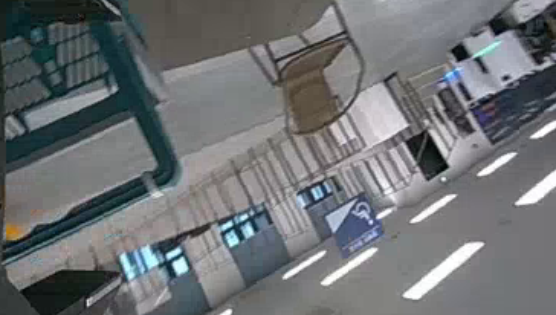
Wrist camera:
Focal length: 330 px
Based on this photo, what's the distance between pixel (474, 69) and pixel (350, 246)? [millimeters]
3922 millimeters.

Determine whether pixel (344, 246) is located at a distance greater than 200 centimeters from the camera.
Yep.

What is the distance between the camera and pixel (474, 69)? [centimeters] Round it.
552 centimeters.

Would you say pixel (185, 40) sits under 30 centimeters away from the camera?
Nope.

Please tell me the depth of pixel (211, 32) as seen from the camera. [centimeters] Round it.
57 centimeters.

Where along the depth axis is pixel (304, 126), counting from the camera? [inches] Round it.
83 inches.

